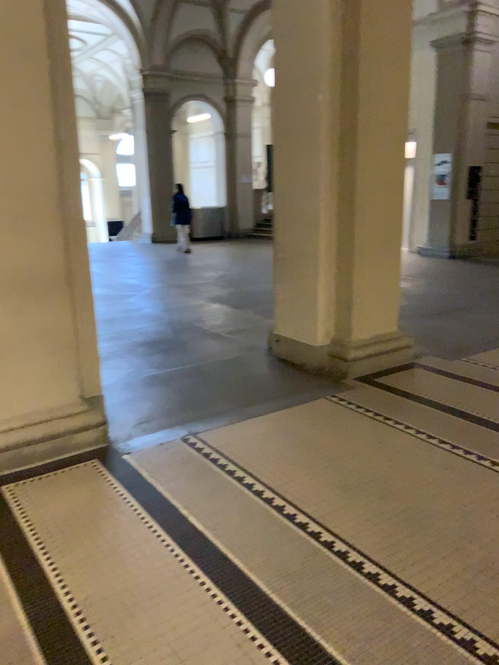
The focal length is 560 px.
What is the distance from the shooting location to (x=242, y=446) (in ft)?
10.3

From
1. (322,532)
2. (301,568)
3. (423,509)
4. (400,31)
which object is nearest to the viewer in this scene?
(301,568)

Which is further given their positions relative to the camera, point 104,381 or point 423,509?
point 104,381

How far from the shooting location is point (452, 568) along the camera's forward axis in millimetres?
2086

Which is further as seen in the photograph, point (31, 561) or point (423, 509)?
point (423, 509)

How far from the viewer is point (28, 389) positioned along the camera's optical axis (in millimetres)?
2961

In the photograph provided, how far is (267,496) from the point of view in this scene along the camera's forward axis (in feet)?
8.52

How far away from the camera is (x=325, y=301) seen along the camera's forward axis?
4387 millimetres

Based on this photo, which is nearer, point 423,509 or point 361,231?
point 423,509

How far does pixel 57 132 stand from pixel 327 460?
2.19 metres

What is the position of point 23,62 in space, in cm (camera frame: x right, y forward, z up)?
(-109, 268, 129)

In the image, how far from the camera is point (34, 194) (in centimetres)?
280

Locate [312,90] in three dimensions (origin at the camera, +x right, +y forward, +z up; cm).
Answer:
(45, 405, 174)

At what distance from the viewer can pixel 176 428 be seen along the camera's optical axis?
3410 mm

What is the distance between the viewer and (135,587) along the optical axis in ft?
6.59

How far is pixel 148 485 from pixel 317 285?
2250 mm

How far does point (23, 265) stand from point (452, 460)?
243cm

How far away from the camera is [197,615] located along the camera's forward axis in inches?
73.7

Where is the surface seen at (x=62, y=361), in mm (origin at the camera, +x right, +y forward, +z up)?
(-1027, 3049, -167)

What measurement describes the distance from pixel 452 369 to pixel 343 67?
2.38 meters

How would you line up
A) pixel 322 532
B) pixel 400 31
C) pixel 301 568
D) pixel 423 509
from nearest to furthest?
pixel 301 568 < pixel 322 532 < pixel 423 509 < pixel 400 31

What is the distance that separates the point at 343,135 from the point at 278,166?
579 millimetres

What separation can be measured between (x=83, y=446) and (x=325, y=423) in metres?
1.43
